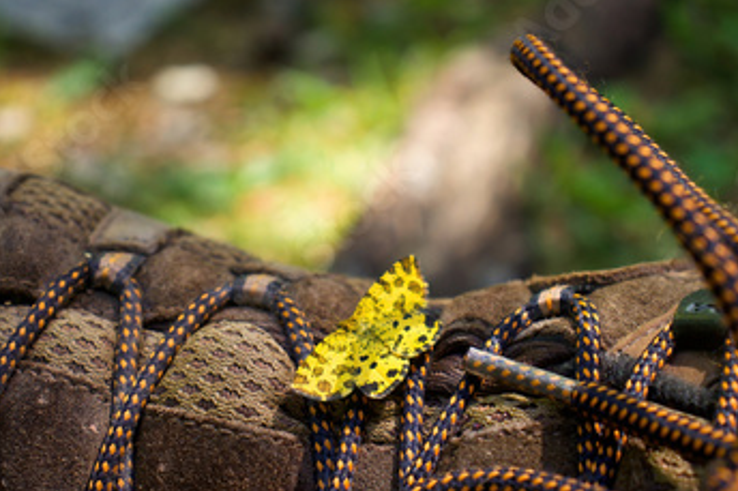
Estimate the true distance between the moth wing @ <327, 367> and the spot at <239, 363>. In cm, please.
Somewhere around 1.4cm.

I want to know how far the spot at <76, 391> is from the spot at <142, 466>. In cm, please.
Approximately 1.5cm.

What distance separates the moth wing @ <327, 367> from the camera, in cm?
Depth: 20.4cm.

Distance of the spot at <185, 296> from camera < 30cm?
yes

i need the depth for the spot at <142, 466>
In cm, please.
Estimated at 20.4cm.

